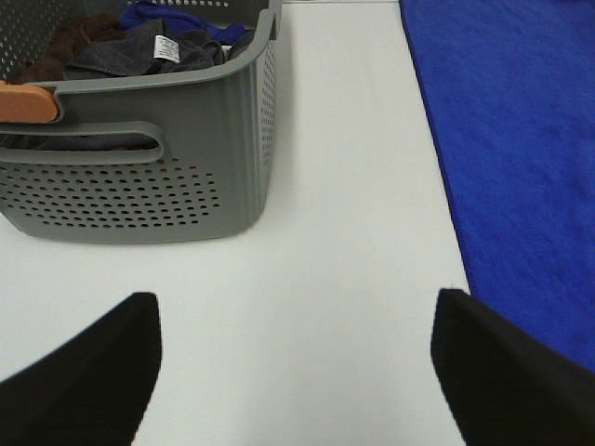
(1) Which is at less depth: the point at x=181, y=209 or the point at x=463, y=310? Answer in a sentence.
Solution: The point at x=463, y=310 is the nearer one.
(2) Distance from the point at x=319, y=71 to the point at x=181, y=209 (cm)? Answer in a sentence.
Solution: It's about 29.1 cm.
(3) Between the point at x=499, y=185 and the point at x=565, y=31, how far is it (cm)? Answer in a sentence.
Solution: I get 31.5 cm.
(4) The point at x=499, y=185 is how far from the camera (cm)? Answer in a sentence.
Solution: The camera is 46.1 cm from the point at x=499, y=185.
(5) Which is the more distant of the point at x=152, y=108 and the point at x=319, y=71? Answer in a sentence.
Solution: I think the point at x=319, y=71.
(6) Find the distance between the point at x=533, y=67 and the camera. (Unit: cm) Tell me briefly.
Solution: Estimated at 57.9 cm.
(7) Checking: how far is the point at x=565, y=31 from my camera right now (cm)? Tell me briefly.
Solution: 62.6 cm.
